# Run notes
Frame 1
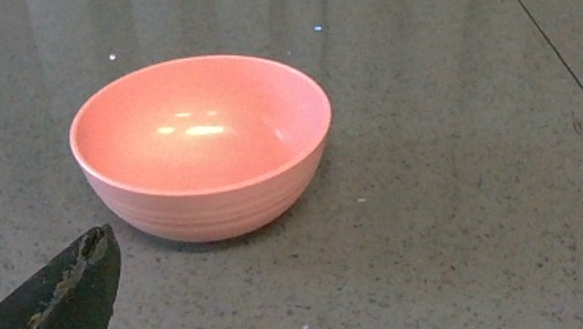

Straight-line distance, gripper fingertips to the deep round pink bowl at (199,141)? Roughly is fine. about 0.30 m
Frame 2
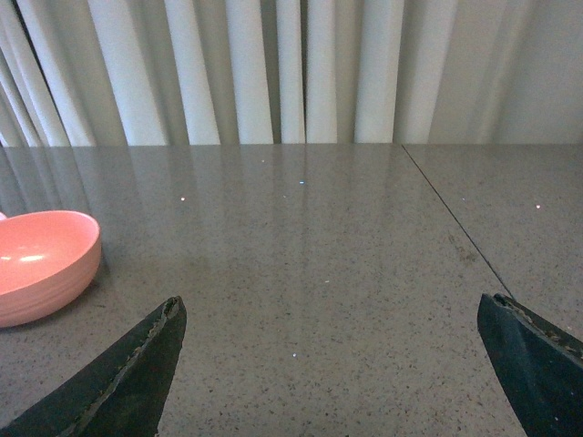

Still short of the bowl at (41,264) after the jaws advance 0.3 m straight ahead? no
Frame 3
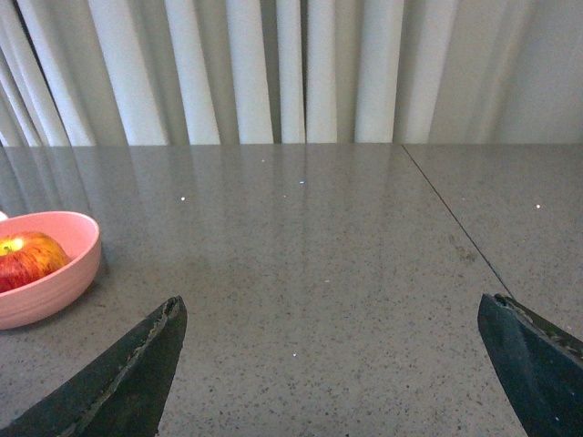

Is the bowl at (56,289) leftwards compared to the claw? yes
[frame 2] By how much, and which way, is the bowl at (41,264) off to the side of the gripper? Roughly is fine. left by 0.26 m
